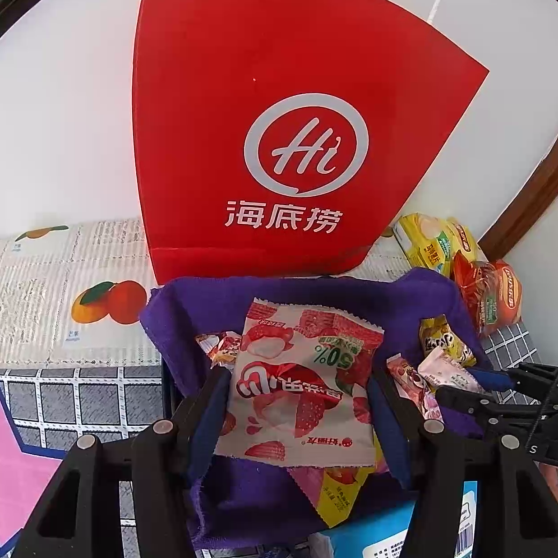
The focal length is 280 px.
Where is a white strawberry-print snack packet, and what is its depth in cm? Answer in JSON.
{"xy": [303, 366], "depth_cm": 10.8}
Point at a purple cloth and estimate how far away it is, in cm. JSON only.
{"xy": [240, 500], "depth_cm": 16.6}
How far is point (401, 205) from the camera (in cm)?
23.4
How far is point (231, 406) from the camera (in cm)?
10.3
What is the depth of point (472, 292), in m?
0.32
